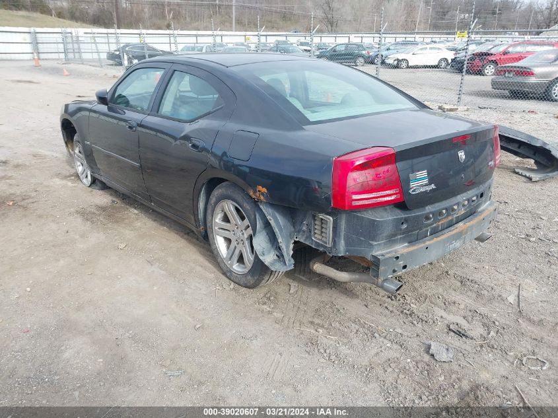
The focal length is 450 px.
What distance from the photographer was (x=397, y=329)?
2.99 meters

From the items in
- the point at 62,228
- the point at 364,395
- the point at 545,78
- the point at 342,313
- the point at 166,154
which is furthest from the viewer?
the point at 545,78

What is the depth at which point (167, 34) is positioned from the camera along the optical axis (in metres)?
30.3

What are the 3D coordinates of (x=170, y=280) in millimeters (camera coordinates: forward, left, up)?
(3652, 872, -574)

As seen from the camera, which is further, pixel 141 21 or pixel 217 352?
pixel 141 21

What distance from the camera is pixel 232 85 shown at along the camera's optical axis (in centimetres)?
341

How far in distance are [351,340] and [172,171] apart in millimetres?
1996

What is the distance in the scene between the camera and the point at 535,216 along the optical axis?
15.6 feet

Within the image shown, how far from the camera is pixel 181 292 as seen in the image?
3.48 m

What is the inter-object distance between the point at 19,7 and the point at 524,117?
228 feet

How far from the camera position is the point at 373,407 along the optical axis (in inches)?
93.7

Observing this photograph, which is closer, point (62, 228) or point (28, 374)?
point (28, 374)

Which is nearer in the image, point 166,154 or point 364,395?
point 364,395

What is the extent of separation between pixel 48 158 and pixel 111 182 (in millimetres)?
3018

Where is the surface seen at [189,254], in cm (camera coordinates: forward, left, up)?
(407, 80, -41)

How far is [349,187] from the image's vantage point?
2549 millimetres

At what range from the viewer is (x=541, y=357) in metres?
2.71

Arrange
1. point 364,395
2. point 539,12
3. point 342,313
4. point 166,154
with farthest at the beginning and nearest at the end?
point 539,12 > point 166,154 > point 342,313 > point 364,395

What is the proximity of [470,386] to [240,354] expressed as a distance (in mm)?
1328

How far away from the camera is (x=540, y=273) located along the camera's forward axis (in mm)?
3662

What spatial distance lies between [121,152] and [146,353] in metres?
2.36

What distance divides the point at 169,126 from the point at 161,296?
139cm

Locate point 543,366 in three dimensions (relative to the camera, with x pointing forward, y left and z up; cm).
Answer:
(264, -154, -91)
